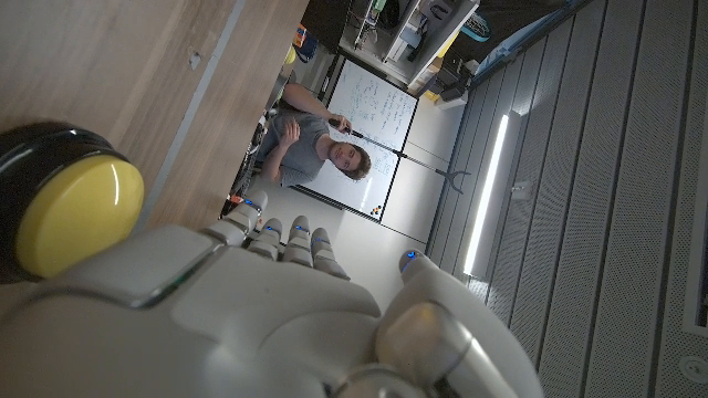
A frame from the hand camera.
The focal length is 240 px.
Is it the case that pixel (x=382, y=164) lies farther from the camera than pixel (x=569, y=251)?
Yep.

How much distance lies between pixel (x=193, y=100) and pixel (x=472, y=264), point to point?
1.90 meters.

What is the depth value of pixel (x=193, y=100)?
0.26 meters.

